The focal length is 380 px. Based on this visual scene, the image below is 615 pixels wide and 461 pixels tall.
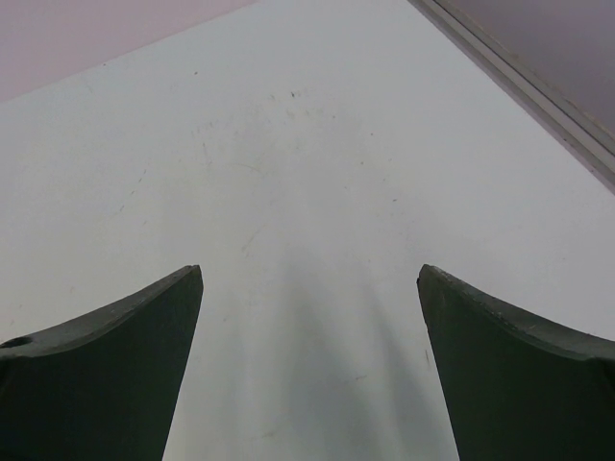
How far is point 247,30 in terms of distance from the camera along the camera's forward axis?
0.490 meters

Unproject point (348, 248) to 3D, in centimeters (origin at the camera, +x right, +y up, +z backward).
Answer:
(2.7, -1.1, -27.8)

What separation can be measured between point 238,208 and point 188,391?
5.81 inches

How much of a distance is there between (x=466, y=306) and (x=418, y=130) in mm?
255

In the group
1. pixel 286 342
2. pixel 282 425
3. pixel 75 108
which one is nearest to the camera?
pixel 282 425

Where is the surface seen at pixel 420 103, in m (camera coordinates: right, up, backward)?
(0.101, 0.120, -0.347)

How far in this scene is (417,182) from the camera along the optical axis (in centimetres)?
29.8

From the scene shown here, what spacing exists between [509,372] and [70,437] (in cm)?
9.2

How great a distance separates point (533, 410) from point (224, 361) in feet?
0.691

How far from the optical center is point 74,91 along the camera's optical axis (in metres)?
0.502

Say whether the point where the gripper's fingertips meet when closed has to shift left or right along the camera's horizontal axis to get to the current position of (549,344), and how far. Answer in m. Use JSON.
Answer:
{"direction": "right", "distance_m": 0.049}

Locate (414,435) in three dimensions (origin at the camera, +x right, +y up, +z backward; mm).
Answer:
(56, -111, -204)

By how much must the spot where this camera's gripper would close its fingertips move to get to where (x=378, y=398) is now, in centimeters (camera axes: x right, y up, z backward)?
(4.0, -8.0, -6.9)

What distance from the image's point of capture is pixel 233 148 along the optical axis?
0.366m

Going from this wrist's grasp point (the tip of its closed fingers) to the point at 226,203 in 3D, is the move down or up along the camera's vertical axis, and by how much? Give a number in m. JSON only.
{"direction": "up", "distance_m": 0.043}

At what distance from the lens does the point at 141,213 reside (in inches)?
13.55

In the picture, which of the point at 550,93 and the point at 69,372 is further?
the point at 550,93

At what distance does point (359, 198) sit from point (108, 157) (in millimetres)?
283

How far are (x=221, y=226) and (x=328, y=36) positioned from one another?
10.95 inches

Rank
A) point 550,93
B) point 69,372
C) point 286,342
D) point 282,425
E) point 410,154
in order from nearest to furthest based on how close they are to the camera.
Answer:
point 69,372, point 282,425, point 286,342, point 410,154, point 550,93

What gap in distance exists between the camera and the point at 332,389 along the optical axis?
226 mm

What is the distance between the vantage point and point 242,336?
257 millimetres

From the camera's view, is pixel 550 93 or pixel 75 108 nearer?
pixel 550 93

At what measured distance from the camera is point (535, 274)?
23.9 centimetres

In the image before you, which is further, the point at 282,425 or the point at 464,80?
the point at 464,80

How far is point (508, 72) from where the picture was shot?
368mm

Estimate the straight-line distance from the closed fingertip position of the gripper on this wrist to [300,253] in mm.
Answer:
135
